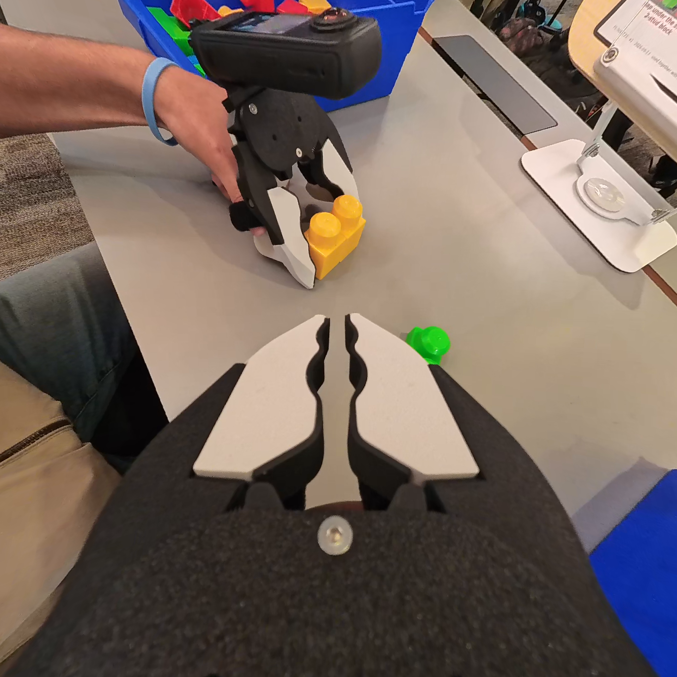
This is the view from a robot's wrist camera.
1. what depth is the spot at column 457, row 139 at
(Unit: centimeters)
approx. 41.6 cm
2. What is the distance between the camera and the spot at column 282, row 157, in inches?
approx. 8.4 in
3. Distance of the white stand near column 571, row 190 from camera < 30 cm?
no
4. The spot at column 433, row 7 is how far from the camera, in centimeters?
approx. 55.4 cm
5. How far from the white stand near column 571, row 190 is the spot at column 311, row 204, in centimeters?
approx. 38.9 cm
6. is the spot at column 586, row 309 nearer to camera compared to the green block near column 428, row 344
no
